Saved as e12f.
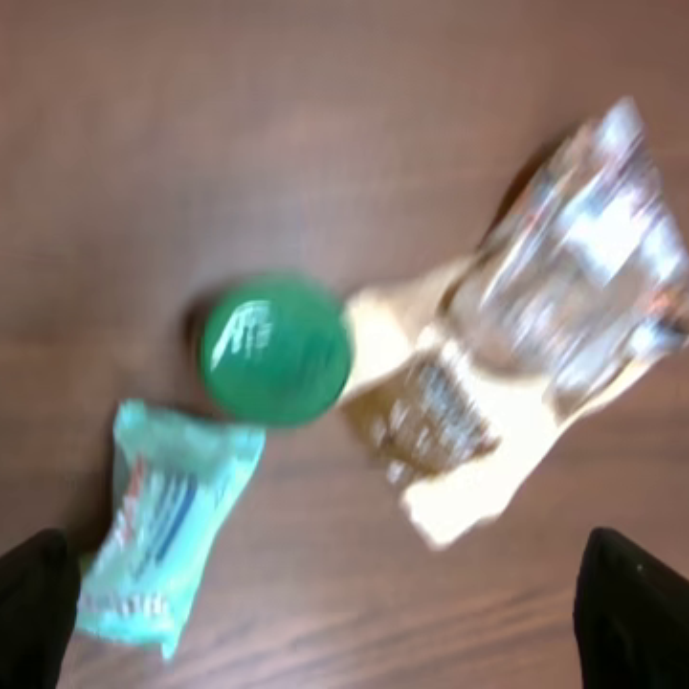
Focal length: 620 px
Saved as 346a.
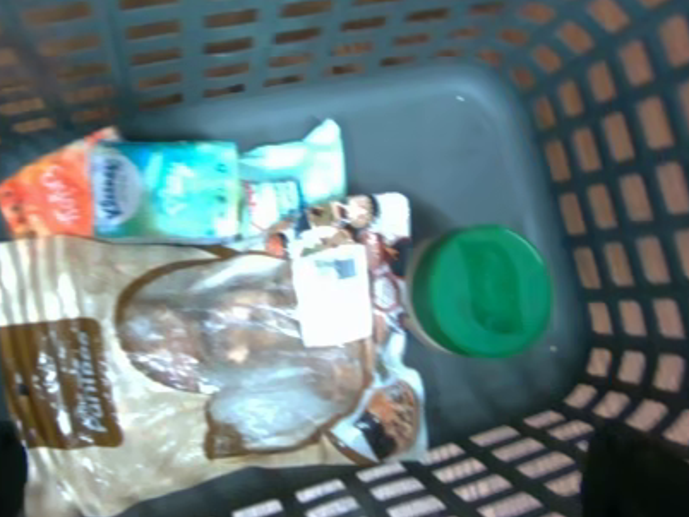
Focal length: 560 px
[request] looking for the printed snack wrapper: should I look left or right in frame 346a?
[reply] left
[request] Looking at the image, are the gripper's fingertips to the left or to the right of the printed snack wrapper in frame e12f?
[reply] left
